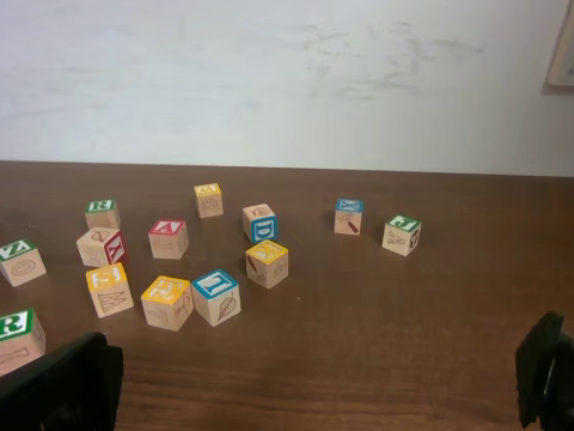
Query: Would you mind estimating how wide the block near (214, 287) is? In centimetres, please. Leave out the unit.
Result: 4.3
Query: What's the depth of the block near (214, 287) in this frame? In centimetres, please. Leave out the unit.
Result: 33.0
